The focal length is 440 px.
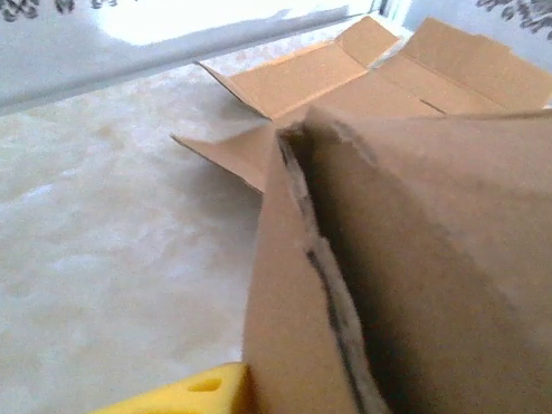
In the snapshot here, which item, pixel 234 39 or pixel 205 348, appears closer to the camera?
pixel 205 348

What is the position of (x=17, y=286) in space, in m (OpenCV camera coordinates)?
(-0.114, 0.035, 0.198)

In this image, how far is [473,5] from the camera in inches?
21.16

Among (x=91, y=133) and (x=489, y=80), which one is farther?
(x=489, y=80)

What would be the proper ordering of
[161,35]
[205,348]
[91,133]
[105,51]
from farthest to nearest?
[161,35], [105,51], [91,133], [205,348]

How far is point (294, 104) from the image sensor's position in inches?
13.77

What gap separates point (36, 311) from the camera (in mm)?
191

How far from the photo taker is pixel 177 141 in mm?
275

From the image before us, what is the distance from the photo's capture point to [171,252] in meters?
0.226

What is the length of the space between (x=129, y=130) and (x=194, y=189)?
0.219 ft

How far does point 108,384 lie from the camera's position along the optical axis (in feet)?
0.572

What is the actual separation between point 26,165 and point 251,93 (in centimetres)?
16.2

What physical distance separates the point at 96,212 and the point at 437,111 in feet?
0.994

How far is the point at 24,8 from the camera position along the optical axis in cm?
29.2

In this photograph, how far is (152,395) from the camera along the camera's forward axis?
0.249ft

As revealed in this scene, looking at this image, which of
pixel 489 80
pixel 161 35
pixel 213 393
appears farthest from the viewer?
pixel 489 80

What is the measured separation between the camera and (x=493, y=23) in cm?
53.0

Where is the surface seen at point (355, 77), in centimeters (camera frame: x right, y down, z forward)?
(7.3, -11.8, 40.2)

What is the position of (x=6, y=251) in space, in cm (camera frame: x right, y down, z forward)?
(-12.5, 2.1, 20.9)

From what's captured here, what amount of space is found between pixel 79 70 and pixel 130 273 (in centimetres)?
20.2

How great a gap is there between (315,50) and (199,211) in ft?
0.750

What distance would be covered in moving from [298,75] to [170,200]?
0.598ft

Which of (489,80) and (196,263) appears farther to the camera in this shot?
(489,80)
